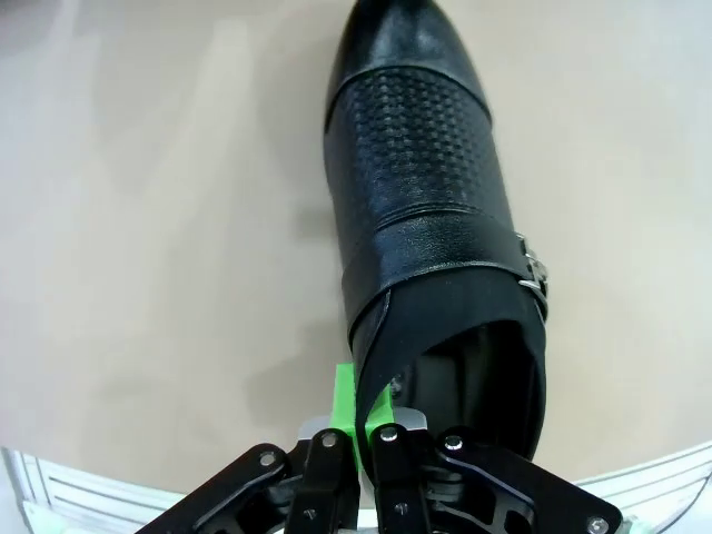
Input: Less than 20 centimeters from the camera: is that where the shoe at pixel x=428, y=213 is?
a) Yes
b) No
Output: a)
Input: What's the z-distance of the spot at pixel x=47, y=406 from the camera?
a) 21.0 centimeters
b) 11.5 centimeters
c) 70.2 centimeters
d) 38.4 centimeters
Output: a)
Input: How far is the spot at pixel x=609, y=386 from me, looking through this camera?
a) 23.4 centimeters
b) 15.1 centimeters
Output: a)
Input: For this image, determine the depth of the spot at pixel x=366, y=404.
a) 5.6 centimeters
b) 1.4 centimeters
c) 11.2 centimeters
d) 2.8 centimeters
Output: c)
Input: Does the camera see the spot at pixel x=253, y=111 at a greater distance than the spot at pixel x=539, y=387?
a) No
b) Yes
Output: b)
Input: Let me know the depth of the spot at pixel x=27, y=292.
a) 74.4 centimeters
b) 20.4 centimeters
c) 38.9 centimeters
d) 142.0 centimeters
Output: b)
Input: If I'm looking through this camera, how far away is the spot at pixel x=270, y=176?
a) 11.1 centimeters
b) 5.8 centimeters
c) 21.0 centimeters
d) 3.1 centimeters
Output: c)
